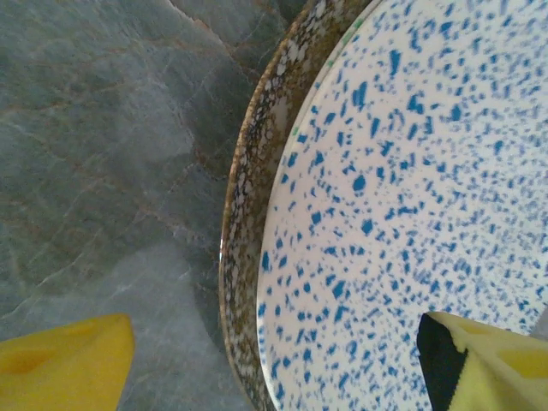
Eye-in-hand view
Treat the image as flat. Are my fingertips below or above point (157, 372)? above
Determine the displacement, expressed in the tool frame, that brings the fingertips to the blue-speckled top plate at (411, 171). right: 0.056 m / up: 0.024 m / forward: 0.063 m
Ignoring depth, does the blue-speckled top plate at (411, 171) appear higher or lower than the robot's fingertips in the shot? higher
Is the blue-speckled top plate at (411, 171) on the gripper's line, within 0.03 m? no
